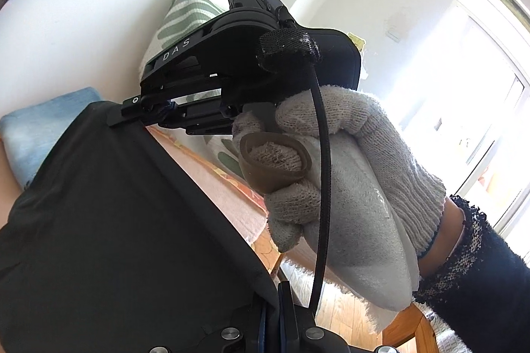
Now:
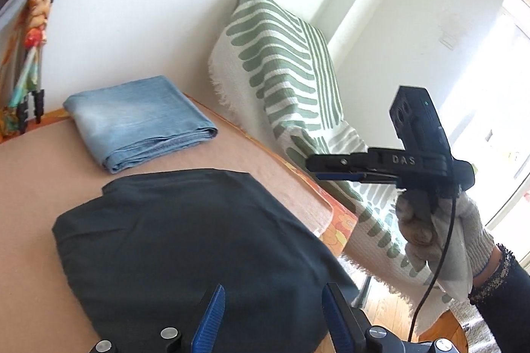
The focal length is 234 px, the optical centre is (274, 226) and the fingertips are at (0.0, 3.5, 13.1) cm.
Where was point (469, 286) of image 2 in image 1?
[412, 276]
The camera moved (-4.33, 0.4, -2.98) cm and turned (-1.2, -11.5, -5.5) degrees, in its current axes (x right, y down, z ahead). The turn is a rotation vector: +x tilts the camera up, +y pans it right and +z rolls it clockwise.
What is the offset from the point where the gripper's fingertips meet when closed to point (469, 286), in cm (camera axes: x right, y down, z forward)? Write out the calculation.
Same point in image 1: (412, 276)
Lens distortion: too large to triangulate
Depth by eye ≈ 18.7 cm
Right of the camera ≈ 21.9 cm
Down from the camera ≈ 6.8 cm
Offset = (right, down, depth) − fingertips = (21.9, 6.8, 18.7) − (0.0, 3.5, 13.1) = (21.9, 3.3, 5.6) cm
Would closing now pinch that exact spot? no
